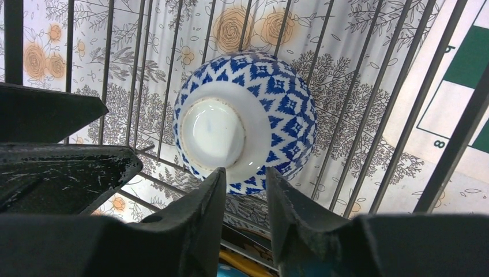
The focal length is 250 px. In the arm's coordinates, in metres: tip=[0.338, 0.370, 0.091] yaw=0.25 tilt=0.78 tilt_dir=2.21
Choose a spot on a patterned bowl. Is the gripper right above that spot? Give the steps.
Patterned bowl: pixel (245, 119)
Where the gripper would land: (251, 167)
Error right in the picture ≈ -0.003 m
Error up in the picture ≈ 0.031 m
Picture right, in the arm's axes = (cos(yaw), sin(yaw)) = (cos(0.25), sin(0.25)) = (0.969, 0.247)
Picture up, in the arm's axes = (-sin(yaw), cos(yaw)) = (-0.247, 0.969)
Move = error right · picture right + error up · picture up = -0.003 · (0.969, 0.247) + 0.031 · (-0.247, 0.969) = (-0.011, 0.029) m
Target = tip + move = (0.338, 0.370) + (-0.011, 0.029) = (0.327, 0.399) m
Length of the move = √((-0.011)² + 0.029²) = 0.031 m
Lined up (within 0.02 m)? 0.031 ≥ 0.02, so no
